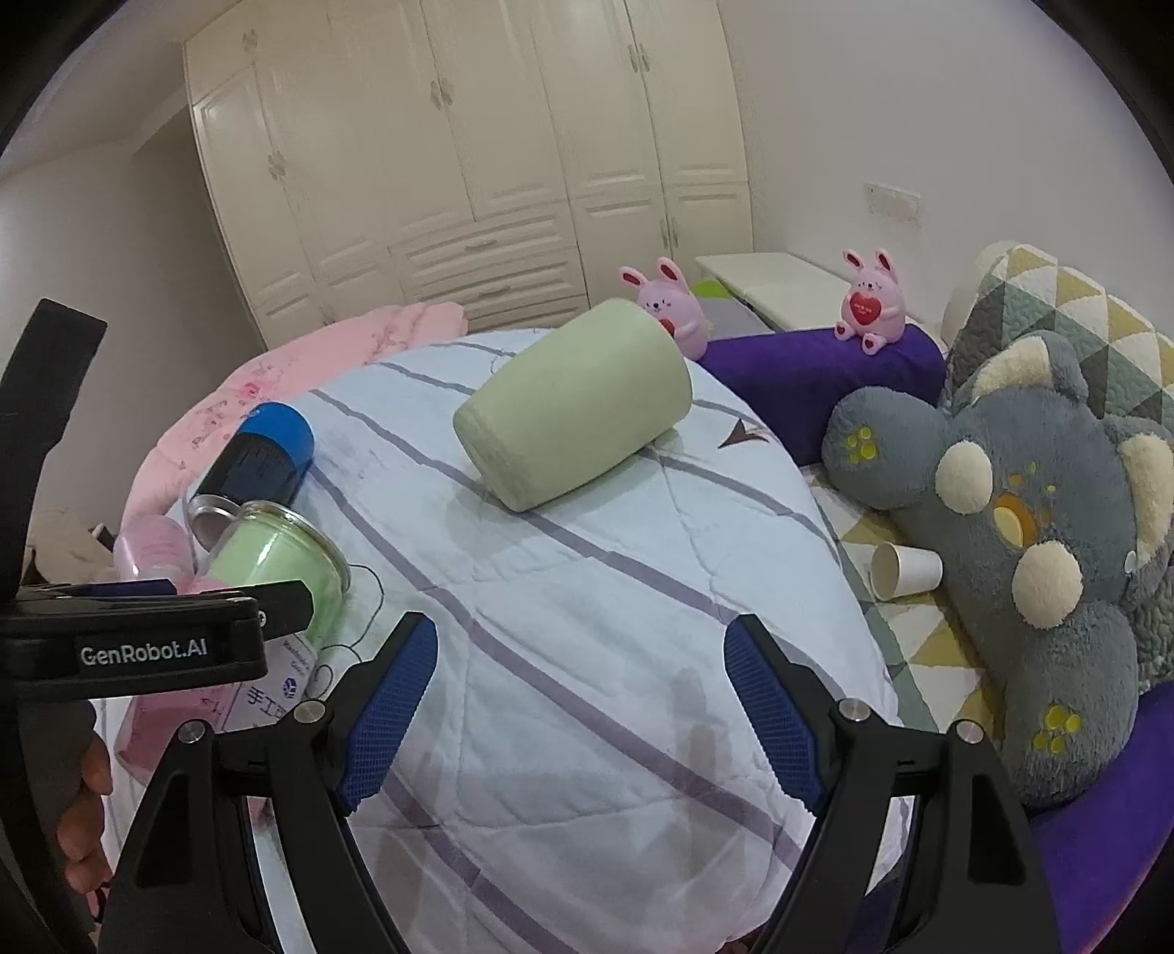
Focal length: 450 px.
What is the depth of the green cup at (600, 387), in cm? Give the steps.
True size ~ 11.1 cm
Opposite edges: (477, 469), (673, 339)
Size in the image = sqrt((673 - 477)**2 + (469 - 339)**2) = 235 px
Distance from the camera = focal length * true size / size in the image = 450 * 11.1 / 235 = 21.3 cm
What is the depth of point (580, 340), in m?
0.204
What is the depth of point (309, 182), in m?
1.303
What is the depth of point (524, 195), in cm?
151.6
